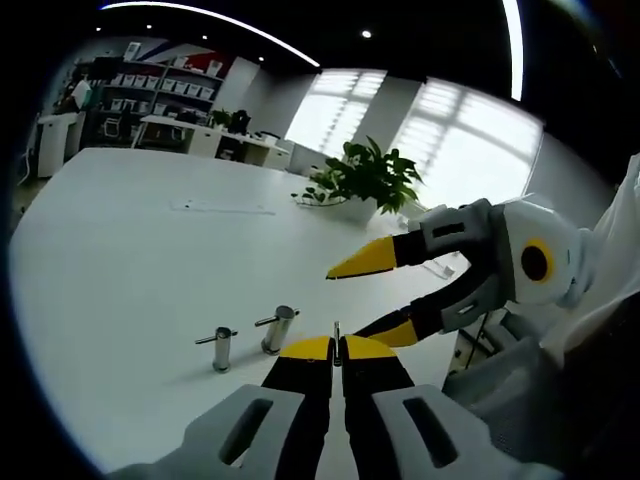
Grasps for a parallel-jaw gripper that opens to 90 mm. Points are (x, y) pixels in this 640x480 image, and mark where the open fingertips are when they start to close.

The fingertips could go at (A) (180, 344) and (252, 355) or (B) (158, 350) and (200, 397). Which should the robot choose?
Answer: A

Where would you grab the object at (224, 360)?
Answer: [[198, 332], [240, 372]]

